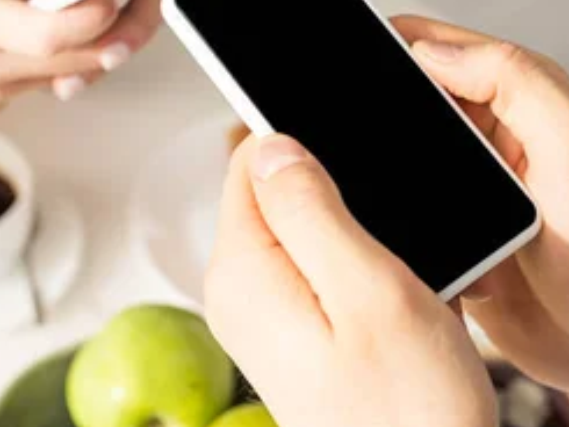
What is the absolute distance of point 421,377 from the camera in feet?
1.70

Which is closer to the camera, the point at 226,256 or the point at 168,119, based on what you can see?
the point at 226,256

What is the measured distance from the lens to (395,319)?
1.70 ft

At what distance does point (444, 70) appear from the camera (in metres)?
0.66

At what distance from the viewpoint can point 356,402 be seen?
1.73 ft

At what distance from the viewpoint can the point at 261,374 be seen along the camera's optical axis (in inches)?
22.1

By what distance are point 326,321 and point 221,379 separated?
158 mm

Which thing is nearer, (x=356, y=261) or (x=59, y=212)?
(x=356, y=261)

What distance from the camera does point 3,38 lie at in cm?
73

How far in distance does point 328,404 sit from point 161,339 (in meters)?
0.17

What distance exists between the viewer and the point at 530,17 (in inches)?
71.3

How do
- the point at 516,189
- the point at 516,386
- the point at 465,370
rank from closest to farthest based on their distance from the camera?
the point at 465,370, the point at 516,189, the point at 516,386

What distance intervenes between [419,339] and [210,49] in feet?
0.58

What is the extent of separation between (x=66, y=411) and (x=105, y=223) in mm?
188

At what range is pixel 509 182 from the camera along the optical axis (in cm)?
63

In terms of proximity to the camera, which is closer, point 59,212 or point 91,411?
point 91,411

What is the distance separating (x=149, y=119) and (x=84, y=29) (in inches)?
8.3

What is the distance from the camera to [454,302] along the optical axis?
0.62 metres

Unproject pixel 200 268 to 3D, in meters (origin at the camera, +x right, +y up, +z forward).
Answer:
(-0.05, -0.04, 0.85)

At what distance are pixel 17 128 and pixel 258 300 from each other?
414mm

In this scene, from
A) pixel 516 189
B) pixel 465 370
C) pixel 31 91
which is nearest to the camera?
pixel 465 370

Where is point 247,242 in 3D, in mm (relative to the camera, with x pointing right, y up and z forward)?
(-16, -12, 565)

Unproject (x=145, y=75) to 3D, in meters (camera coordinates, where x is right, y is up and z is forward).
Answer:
(-0.10, 0.10, 0.95)
